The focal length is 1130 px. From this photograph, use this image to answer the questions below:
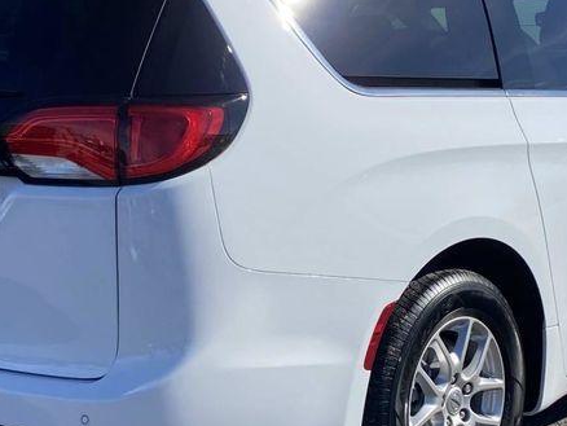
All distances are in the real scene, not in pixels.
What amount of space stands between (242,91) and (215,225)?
1.15 ft

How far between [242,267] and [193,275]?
13cm

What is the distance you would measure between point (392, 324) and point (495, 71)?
0.96 metres

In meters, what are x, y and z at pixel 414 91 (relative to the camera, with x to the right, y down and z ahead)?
(0.38, -0.35, 3.28)

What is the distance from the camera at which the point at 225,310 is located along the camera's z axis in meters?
2.78

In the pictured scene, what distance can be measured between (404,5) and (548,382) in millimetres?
1340

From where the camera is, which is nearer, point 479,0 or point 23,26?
point 23,26

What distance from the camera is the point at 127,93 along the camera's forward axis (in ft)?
9.11

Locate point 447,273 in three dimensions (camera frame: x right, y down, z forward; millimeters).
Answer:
(481, 179, 3304)

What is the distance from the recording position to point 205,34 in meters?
2.85

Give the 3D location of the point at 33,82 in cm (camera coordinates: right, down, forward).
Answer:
(-63, -33, 289)

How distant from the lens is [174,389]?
274 cm

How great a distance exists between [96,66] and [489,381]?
1574mm

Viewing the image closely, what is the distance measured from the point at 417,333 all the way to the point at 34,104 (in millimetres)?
1208

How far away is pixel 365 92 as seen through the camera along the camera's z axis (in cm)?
313

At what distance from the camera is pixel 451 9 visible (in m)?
3.55

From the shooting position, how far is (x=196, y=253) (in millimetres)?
2731

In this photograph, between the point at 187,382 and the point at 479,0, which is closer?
the point at 187,382

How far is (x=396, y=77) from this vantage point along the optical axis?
3258 mm

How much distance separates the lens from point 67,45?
291 centimetres
